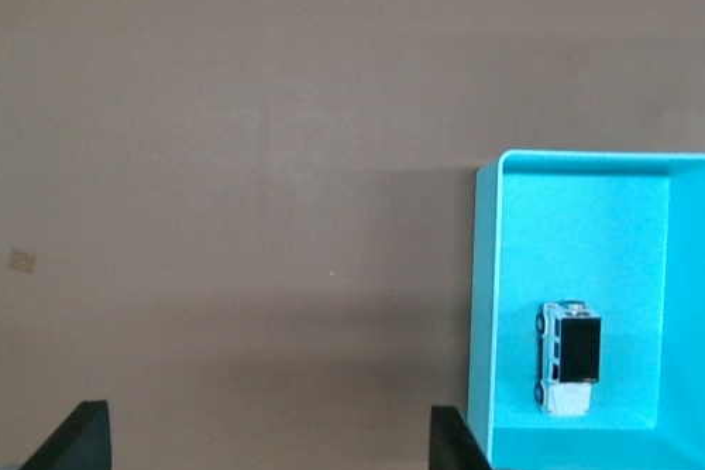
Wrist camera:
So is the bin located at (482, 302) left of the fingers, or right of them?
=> right
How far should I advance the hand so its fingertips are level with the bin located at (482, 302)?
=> 39.6 cm
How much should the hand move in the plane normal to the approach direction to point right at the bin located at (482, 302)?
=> right by 19.4 cm, down by 7.2 cm
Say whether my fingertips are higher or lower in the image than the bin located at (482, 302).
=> lower
